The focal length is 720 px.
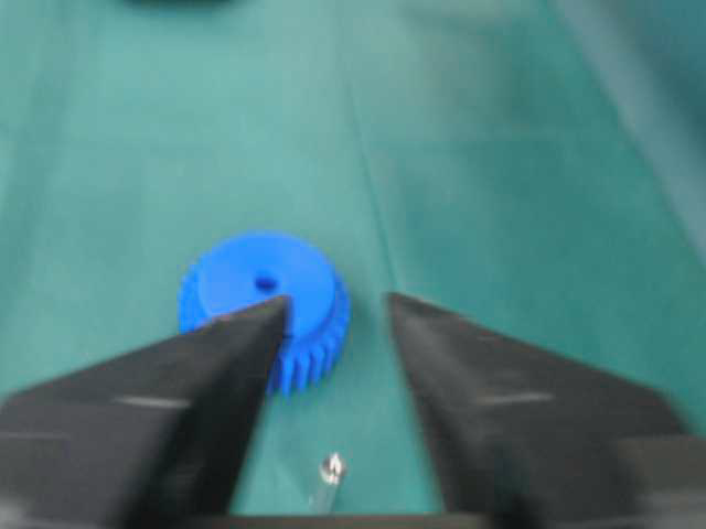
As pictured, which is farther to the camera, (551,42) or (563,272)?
(551,42)

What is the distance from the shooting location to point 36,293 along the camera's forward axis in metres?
0.404

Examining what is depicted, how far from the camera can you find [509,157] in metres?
0.535

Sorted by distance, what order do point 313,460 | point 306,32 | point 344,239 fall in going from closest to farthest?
point 313,460
point 344,239
point 306,32

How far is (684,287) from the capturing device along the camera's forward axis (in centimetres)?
47.4

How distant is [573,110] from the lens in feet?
1.922

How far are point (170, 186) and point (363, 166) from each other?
133mm

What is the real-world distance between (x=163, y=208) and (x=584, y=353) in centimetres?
27.4

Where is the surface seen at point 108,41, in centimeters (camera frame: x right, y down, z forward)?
(-19.0, -18.5, 56.8)

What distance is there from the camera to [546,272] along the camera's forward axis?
0.463 metres

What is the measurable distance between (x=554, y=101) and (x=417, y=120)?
12.6 cm

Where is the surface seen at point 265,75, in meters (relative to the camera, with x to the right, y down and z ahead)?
(-0.065, -0.157, 0.563)

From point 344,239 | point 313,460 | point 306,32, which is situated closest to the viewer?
point 313,460

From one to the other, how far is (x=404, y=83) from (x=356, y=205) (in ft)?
0.502

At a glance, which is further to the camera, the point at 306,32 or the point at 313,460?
the point at 306,32

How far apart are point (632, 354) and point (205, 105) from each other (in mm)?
341

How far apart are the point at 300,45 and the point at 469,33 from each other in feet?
0.517

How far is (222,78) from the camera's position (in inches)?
21.78

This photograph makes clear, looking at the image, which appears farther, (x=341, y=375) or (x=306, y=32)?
(x=306, y=32)

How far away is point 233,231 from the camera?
0.451 m

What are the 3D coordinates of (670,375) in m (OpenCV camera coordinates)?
(0.190, 0.059, 0.422)

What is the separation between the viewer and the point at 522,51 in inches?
24.99

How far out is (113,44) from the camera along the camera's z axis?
565 mm
